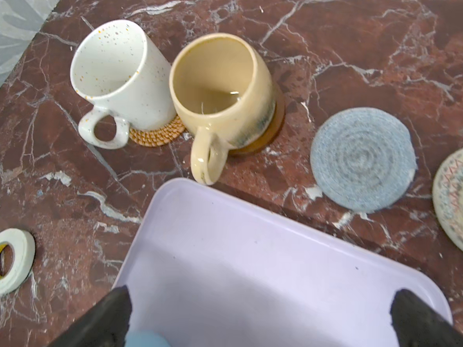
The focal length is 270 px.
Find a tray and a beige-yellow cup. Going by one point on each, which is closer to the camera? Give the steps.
Tray: pixel (255, 291), depth ≈ 26.5 cm
Beige-yellow cup: pixel (221, 80), depth ≈ 30.0 cm
Comparison: 26.5 < 30.0
Answer: tray
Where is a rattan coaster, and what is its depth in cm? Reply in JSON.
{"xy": [153, 138], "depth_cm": 34.6}
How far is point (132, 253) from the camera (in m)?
0.296
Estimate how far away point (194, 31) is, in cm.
39.8
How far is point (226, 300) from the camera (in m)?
0.268
